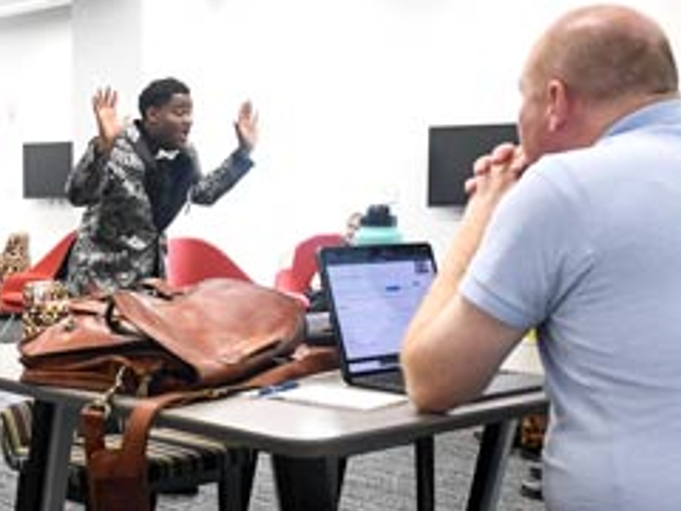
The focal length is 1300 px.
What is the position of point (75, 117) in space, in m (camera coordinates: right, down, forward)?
(-2.55, -1.33, 12.41)

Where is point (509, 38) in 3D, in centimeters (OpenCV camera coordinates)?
(113, -148, 936)

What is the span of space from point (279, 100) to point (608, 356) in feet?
30.5

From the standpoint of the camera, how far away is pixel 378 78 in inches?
397

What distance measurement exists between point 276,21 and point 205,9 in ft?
2.42

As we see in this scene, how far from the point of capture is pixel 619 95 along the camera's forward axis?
182 centimetres

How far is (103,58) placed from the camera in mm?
11305

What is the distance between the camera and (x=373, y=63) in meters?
10.1

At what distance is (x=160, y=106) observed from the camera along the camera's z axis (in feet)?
15.5

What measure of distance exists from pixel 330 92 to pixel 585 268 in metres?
8.87

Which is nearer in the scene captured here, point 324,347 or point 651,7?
point 324,347

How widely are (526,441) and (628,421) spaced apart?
171 inches

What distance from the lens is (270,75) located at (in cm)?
1084

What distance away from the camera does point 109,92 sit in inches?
160

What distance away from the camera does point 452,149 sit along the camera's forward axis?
30.9 feet

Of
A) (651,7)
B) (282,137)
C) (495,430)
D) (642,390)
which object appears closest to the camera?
(642,390)

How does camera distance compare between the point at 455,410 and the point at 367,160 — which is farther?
the point at 367,160

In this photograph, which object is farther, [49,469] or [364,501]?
[364,501]

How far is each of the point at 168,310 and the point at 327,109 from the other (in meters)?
8.44

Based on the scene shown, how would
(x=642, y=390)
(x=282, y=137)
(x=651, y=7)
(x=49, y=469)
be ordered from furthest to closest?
1. (x=282, y=137)
2. (x=651, y=7)
3. (x=49, y=469)
4. (x=642, y=390)

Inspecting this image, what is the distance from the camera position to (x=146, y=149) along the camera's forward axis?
4.78 metres

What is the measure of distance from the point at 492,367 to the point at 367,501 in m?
3.45

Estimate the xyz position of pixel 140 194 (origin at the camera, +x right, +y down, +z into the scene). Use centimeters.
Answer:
(-73, -22, 473)
